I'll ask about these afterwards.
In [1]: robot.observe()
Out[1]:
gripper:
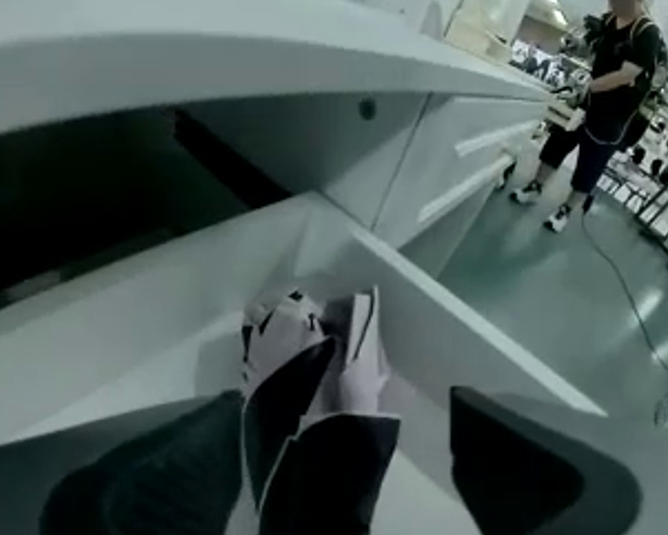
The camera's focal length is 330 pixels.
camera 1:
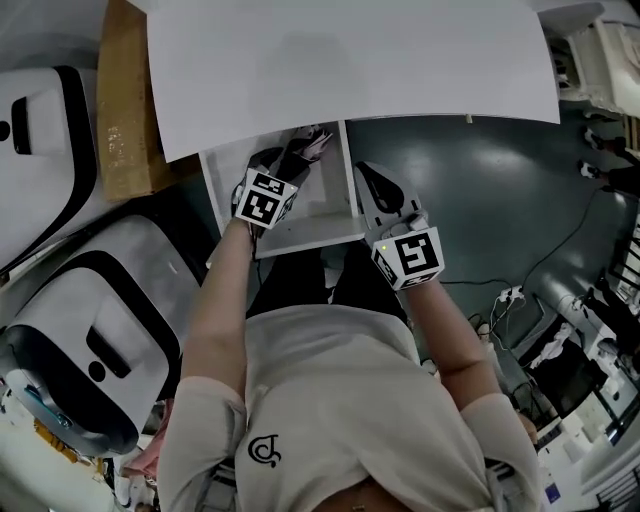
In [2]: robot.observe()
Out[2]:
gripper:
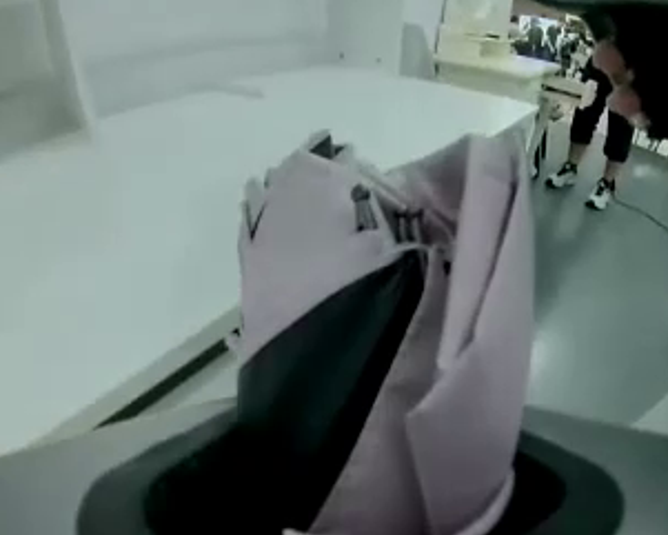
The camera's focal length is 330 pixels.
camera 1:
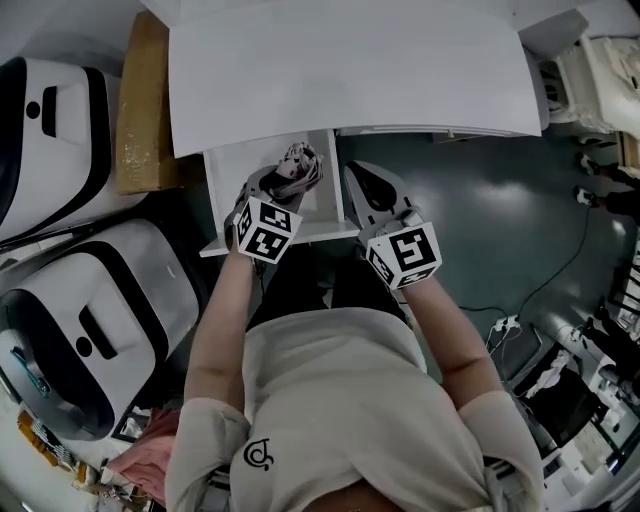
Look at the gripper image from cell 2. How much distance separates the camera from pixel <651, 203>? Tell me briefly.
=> Around 180 centimeters.
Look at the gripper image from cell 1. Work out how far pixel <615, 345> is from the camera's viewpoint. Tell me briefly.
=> It's roughly 129 centimeters from the lens.
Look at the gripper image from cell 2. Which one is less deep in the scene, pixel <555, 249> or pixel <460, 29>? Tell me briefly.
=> Pixel <460, 29> is closer to the camera.
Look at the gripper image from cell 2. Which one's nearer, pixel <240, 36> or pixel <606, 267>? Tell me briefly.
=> Pixel <240, 36>, I think.
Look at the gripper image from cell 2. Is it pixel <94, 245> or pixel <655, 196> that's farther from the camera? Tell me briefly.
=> My answer is pixel <655, 196>.
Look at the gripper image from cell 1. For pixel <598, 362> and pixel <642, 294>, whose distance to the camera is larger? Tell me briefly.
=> Pixel <642, 294> lies farther out.
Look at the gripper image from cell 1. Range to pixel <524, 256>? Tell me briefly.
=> 158 centimeters from the camera.
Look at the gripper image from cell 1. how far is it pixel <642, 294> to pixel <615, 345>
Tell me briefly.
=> Around 82 centimeters.
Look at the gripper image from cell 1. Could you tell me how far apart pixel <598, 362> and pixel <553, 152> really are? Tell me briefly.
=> Straight line: 149 centimeters.
